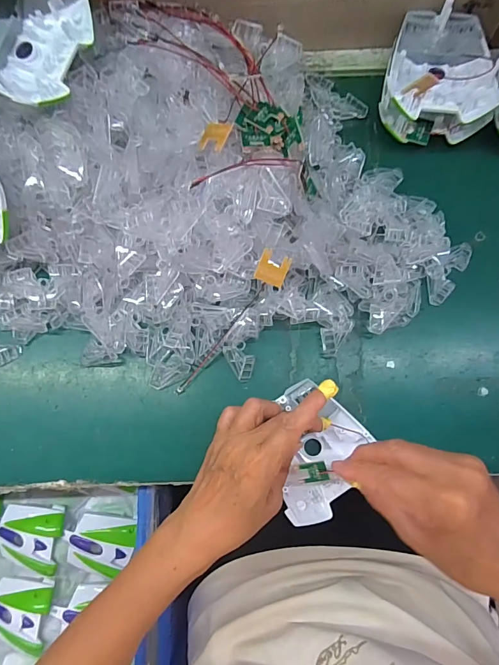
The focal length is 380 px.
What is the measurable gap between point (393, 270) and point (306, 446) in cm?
17.9

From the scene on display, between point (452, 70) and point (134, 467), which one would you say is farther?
point (452, 70)

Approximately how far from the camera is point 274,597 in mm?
387

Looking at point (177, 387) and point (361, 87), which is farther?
point (361, 87)

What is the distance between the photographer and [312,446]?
1.121 ft

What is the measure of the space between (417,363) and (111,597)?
1.077 feet

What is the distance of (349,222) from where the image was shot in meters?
0.360

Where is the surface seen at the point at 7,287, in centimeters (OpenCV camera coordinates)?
(-22.0, -3.8, 36.0)

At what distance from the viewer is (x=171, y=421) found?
356 millimetres

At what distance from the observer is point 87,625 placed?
0.265 m

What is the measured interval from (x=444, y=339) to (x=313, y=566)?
0.934ft

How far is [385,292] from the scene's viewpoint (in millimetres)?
355

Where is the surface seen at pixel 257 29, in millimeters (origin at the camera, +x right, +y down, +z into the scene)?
(8, -270, 389)

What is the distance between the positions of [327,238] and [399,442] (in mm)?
183

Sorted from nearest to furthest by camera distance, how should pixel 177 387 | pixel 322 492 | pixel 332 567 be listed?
pixel 322 492 → pixel 177 387 → pixel 332 567

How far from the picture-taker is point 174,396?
0.359 meters

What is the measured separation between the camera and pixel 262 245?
1.090 ft

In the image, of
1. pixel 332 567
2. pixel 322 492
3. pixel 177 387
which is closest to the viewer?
pixel 322 492

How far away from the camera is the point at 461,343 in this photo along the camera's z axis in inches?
14.45

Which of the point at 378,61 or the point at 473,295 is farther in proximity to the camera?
the point at 378,61

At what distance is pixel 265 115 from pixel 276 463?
0.944 feet

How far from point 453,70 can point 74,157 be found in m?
0.350

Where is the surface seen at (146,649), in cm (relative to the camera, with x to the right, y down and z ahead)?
(-10.7, 33.0, 36.0)
